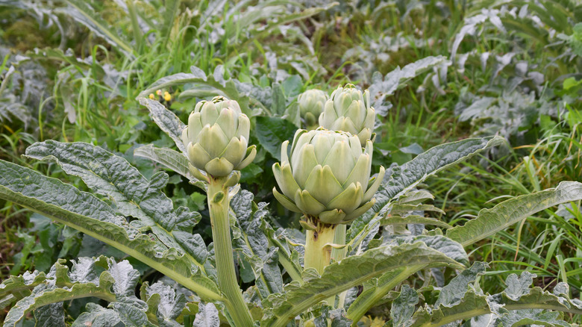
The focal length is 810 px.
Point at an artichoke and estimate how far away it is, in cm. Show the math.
Position in the image: (327, 176)
Edge pixels: (274, 164), (377, 187)
Size in the image = √((377 - 274)² + (187 - 164)²) = 106 px
Real size ≈ 9.9 cm
Depth = focal length · real size / size in the image = 810 · 9.9 / 106 = 75.7 cm
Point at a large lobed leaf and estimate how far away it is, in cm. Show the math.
Position in the image: (127, 192)
Edge pixels: (39, 142), (205, 246)
Size in the image = √((205 - 39)² + (246 - 142)²) = 196 px
Real size ≈ 21.7 cm
Depth = focal length · real size / size in the image = 810 · 21.7 / 196 = 89.7 cm
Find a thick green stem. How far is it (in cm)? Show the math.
Position in the image: (339, 256)
Edge pixels: (339, 225), (341, 307)
Size in the image = √((341 - 339)² + (307 - 225)²) = 82 px
Real size ≈ 8.8 cm
Depth = focal length · real size / size in the image = 810 · 8.8 / 82 = 86.9 cm
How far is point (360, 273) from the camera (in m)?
0.753
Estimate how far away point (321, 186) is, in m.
0.751
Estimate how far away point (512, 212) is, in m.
0.840
